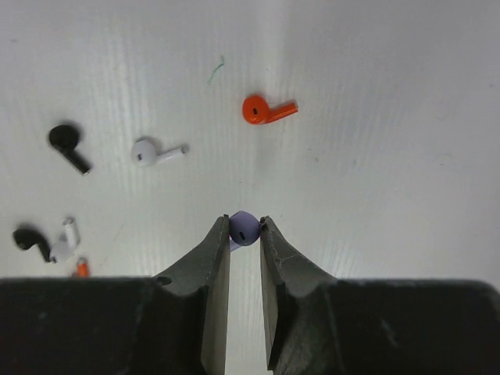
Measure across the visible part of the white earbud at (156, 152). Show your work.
True size: about 3.3 cm
Opposite edges: (131, 152), (186, 152)
Size in the image = 186 - 131 = 55 px
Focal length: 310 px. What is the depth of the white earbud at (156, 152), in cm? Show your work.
Depth = focal length * true size / size in the image = 310 * 3.3 / 55 = 18.6 cm
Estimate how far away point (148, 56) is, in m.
0.163
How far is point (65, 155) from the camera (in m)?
0.182
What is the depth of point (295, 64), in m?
0.170
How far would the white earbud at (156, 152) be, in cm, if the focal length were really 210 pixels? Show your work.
Depth = focal length * true size / size in the image = 210 * 3.3 / 55 = 12.6 cm
